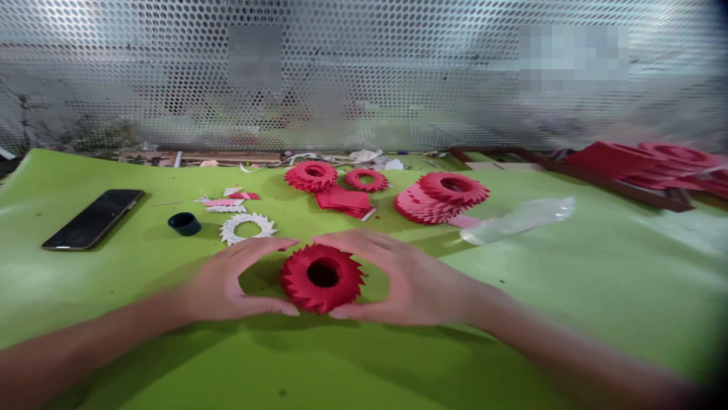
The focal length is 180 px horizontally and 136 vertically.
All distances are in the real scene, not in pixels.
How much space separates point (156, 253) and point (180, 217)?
7.5 centimetres

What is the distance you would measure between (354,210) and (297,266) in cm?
20.1

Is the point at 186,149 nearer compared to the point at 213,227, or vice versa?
the point at 213,227

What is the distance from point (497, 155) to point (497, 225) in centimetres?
54.1

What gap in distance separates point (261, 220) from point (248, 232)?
3.5cm

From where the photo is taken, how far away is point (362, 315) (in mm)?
180

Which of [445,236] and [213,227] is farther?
[445,236]

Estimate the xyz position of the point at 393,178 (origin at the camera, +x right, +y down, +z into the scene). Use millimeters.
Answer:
(60, -83, 497)

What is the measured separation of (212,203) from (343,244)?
0.923 feet

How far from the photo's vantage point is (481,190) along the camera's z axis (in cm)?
38.4

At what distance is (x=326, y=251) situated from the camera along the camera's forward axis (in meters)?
0.220

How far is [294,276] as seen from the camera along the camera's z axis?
0.185 m

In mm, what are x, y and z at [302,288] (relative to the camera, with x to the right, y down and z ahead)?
(-60, 114, 181)

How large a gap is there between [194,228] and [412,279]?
0.296 metres

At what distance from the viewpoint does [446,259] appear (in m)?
0.365

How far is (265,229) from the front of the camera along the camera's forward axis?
0.894ft

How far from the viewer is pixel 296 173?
34.6cm

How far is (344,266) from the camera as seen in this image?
0.220 meters

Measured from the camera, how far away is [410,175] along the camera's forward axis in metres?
0.517

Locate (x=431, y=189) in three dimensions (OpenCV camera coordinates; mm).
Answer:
(96, -33, 359)
